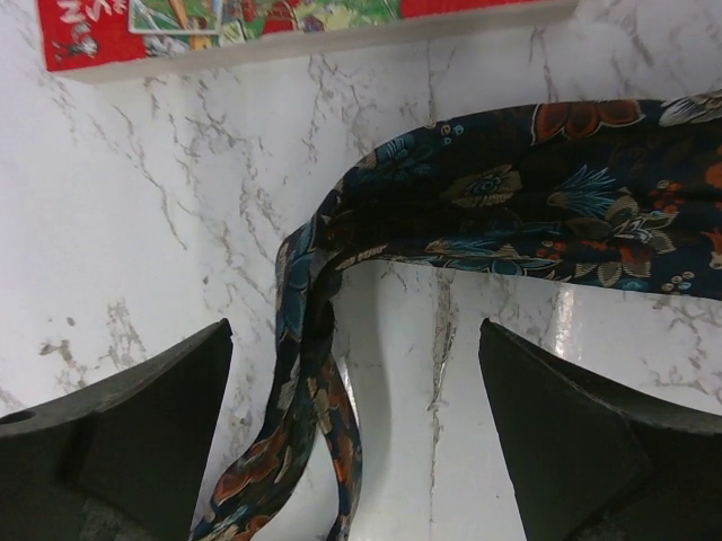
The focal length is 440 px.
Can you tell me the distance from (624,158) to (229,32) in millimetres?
137

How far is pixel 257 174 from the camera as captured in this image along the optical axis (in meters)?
0.18

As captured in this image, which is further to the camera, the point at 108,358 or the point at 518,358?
the point at 108,358

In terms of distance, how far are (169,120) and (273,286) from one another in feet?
0.28

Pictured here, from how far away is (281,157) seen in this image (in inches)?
7.05

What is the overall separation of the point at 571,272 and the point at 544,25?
0.274 feet

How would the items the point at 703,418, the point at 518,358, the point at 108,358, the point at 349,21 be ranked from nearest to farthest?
the point at 703,418, the point at 518,358, the point at 349,21, the point at 108,358

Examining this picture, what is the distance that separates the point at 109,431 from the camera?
78 mm

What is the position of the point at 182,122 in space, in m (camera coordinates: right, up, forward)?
(-0.075, 0.064, 0.187)

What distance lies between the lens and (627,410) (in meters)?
0.07

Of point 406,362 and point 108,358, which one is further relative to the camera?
point 108,358

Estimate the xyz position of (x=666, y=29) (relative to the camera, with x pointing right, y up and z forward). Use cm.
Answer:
(9.8, 7.7, 13.9)

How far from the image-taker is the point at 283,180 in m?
0.18

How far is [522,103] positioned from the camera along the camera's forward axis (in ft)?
0.50

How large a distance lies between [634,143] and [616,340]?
0.07 meters

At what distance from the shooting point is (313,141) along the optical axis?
0.573 feet

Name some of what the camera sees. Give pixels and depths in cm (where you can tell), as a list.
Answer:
- tie (507,203)
- box (283,27): 14.7 cm

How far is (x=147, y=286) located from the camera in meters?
0.21
